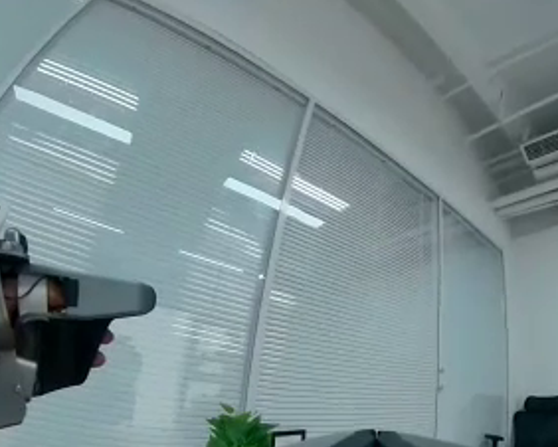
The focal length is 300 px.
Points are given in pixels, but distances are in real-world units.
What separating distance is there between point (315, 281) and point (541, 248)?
2.463 meters

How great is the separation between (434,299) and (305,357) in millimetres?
940

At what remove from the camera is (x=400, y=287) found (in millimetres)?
1449

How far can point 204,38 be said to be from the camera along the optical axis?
1.361 metres

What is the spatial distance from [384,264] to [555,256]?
6.603ft

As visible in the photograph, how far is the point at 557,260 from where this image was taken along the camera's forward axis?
1.931 meters

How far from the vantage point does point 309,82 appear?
5.201 feet

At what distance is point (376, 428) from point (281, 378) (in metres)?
0.543

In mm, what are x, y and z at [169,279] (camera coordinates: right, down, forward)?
(-361, 170, 999)

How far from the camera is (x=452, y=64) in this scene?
7.051 feet

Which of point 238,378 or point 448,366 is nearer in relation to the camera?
point 238,378

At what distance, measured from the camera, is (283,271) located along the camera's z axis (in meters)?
1.171

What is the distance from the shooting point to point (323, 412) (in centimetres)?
102.3

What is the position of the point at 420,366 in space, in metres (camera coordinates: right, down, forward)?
(0.716, 0.753, 1.327)

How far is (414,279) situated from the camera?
1.522 metres

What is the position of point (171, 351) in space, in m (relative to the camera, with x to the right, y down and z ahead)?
(-0.357, 0.379, 0.919)

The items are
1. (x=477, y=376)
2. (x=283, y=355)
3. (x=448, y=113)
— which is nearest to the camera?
(x=283, y=355)

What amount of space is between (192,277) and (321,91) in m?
1.159

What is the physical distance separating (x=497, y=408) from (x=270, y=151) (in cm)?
234.8

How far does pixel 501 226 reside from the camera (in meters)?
2.362

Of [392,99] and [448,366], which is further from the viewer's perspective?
[392,99]

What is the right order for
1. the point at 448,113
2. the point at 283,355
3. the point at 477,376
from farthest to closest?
1. the point at 448,113
2. the point at 477,376
3. the point at 283,355

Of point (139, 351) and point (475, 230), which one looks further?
point (475, 230)
